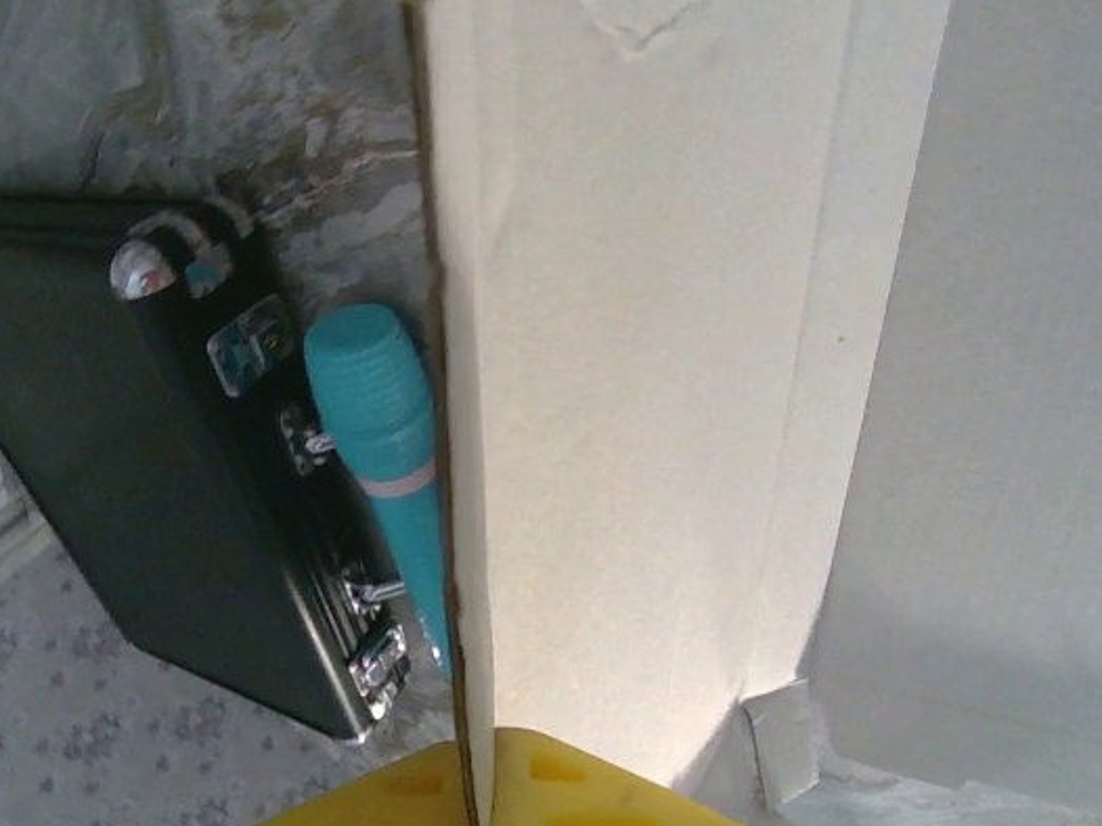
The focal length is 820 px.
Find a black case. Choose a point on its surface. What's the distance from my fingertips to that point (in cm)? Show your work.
Where the fingertips would meet: at (483, 780), depth ≈ 9.3 cm
Black case: at (223, 541), depth ≈ 37.4 cm
Forward = object depth - fingertip depth = 37.4 - 9.3 = 28.1 cm
Right of the fingertips ≈ -11.6 cm
Down from the fingertips ≈ -0.3 cm
Distance = sqrt(forward^2 + right^2 + down^2) = sqrt(28.1^2 + (-11.6)^2 + (-0.3)^2) = 30.4 cm
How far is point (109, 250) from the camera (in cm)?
29.0
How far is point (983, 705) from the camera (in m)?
0.245
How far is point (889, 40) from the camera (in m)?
0.159
